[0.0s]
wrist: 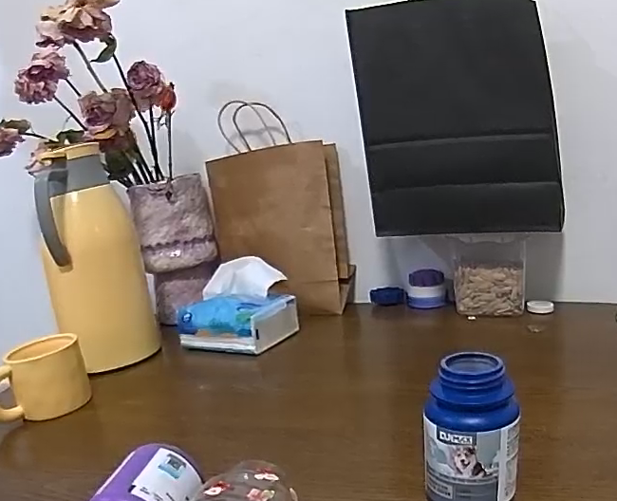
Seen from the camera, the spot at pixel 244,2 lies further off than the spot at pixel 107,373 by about 7.1 inches.
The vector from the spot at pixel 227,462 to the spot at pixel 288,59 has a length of 26.2 inches.
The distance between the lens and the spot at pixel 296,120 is 36.5 inches.
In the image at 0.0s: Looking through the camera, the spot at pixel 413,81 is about 29.3 inches away.
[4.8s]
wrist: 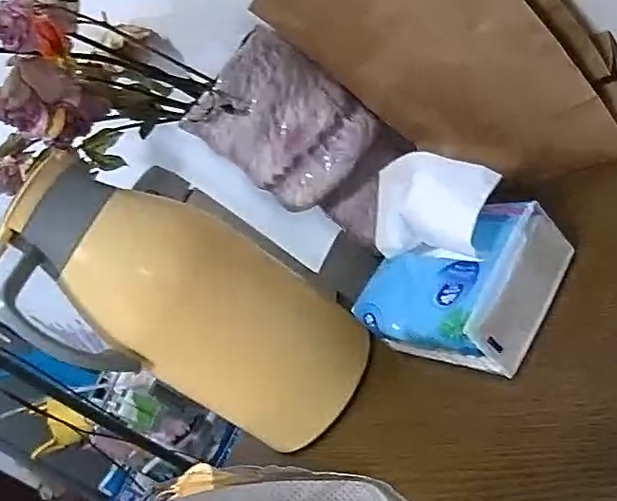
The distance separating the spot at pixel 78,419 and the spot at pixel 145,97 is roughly 83.5 inches.
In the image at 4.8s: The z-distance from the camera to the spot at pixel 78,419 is 89.6 inches.
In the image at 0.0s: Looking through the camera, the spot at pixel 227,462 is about 18.0 inches away.
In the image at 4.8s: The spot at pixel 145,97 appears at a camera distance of 20.3 inches.
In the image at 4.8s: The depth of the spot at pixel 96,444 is 96.3 inches.
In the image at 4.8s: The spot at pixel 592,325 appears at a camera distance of 12.3 inches.
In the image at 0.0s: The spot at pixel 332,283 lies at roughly 34.6 inches from the camera.
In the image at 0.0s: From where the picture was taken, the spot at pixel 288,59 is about 35.9 inches away.
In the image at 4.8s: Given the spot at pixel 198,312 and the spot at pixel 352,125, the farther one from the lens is the spot at pixel 352,125.
